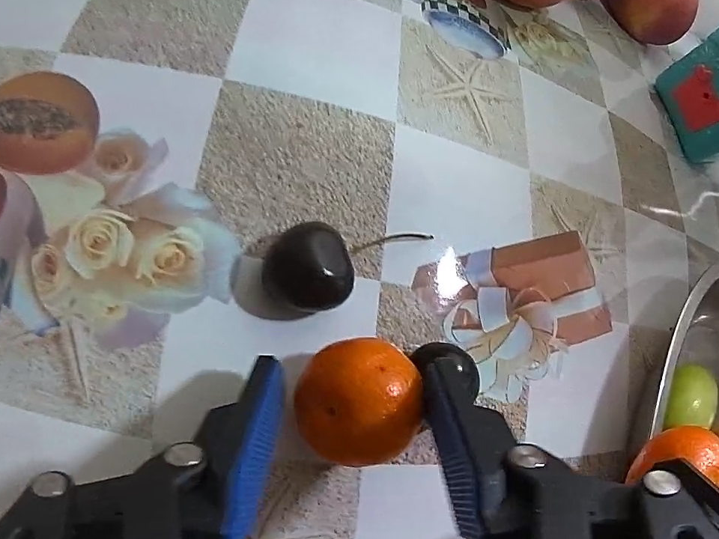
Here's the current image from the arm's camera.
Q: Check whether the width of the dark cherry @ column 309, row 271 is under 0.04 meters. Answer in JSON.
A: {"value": true}
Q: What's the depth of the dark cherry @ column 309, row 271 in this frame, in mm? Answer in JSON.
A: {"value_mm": 131}
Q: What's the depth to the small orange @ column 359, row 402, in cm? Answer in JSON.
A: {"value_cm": 11}
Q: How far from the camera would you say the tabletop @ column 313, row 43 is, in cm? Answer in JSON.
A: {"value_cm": 17}
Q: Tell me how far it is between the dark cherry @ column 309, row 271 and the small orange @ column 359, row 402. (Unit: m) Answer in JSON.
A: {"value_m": 0.04}
